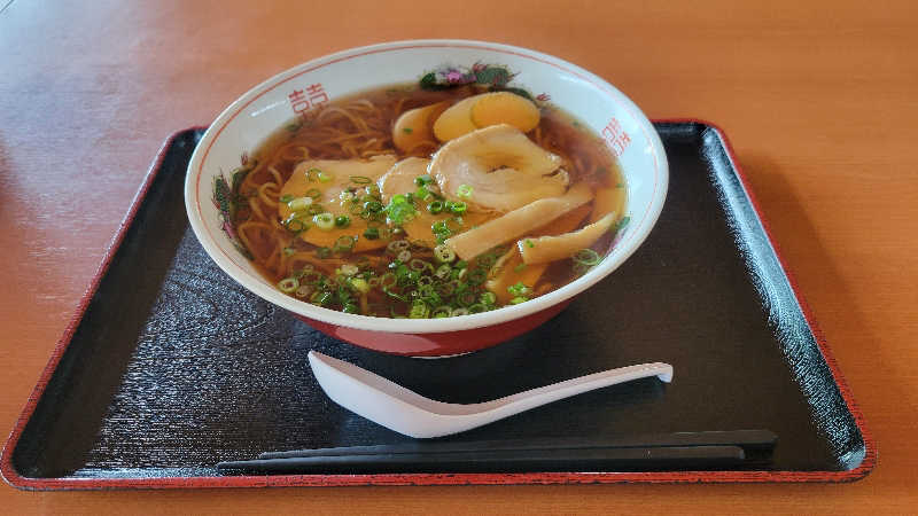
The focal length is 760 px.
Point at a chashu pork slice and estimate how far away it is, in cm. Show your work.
Position in the image: (497, 170)
Edge pixels: (430, 164), (567, 176)
Apparent span = √((567 − 430)² + (176 − 164)²) = 138 px
Real span ≈ 7.0 cm
Distance = focal length × real span / apparent span = 760 × 7.0 / 138 = 38.6 cm
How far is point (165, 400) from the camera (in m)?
0.317
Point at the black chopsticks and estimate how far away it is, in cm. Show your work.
Position in the image: (529, 453)
Edge pixels: (217, 467), (772, 444)
Apparent span = √((772 − 217)² + (467 − 444)²) = 555 px
Real span ≈ 20.9 cm
Distance = focal length × real span / apparent span = 760 × 20.9 / 555 = 28.6 cm
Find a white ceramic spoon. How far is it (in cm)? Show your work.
Position in the image: (440, 413)
Edge pixels: (333, 399), (670, 378)
Apparent span = √((670 − 333)² + (399 − 378)²) = 338 px
Real span ≈ 13.2 cm
Distance = focal length × real span / apparent span = 760 × 13.2 / 338 = 29.7 cm
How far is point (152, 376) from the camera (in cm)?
32.5
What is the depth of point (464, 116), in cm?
41.0
